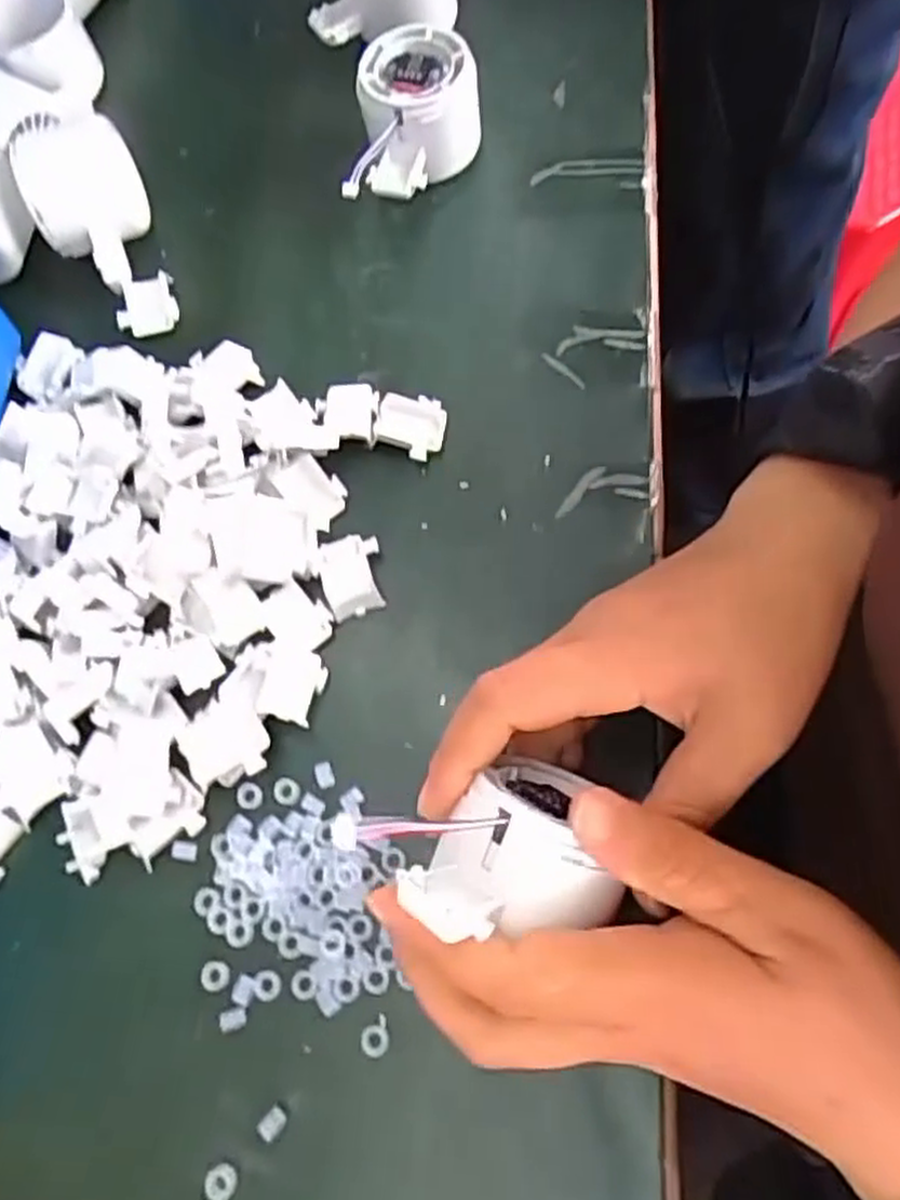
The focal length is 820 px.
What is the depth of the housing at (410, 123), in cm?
41.8
